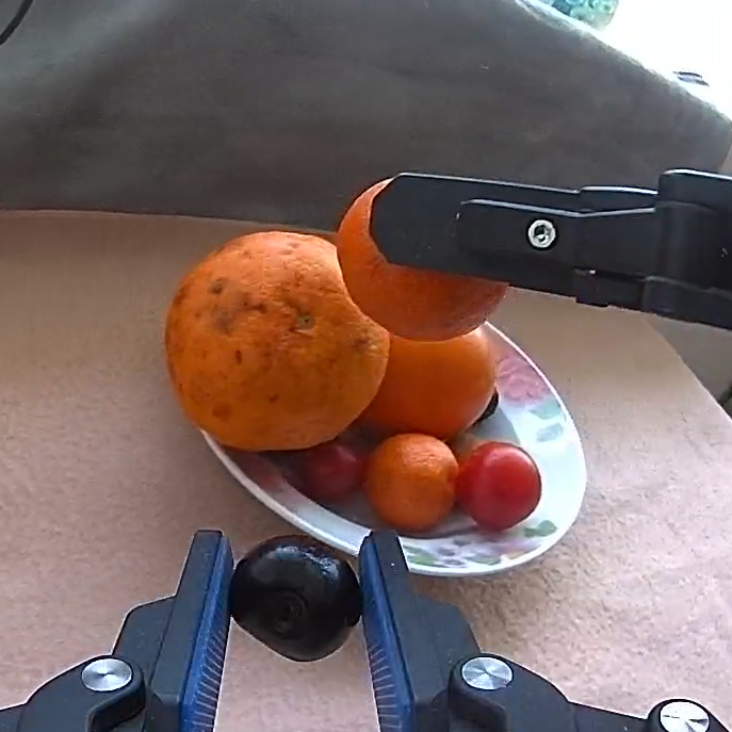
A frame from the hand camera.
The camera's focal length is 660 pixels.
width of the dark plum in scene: 2.4 centimetres.
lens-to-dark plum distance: 11.0 centimetres.
